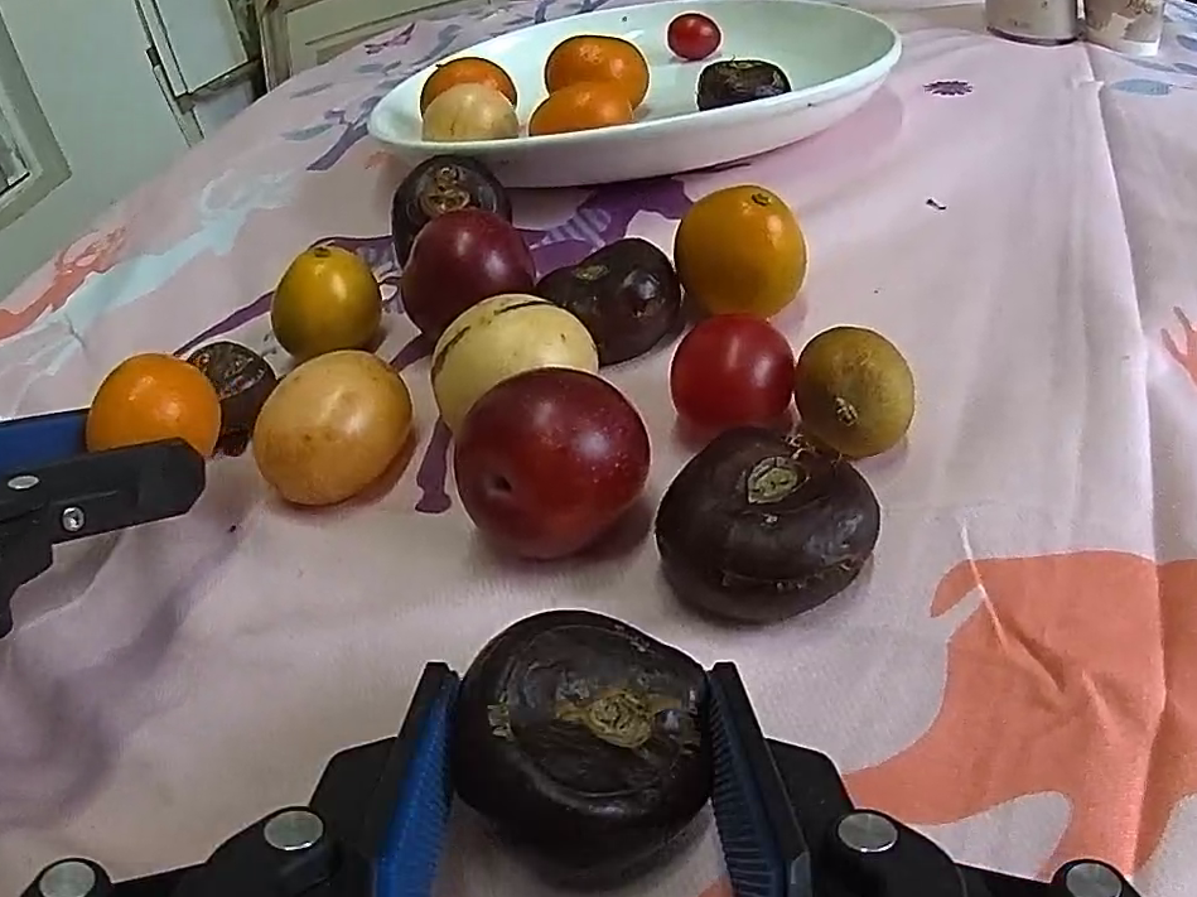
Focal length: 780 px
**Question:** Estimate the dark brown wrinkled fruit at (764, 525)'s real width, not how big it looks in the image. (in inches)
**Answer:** 1.5 in.

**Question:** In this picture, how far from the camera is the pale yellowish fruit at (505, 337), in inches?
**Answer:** 6.9 in.

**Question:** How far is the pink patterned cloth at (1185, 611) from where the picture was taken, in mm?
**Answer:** 117 mm.

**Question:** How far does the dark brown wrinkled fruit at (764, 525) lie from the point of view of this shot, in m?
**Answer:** 0.135 m.

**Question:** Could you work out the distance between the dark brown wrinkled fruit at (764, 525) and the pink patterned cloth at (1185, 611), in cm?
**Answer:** 8.8 cm.

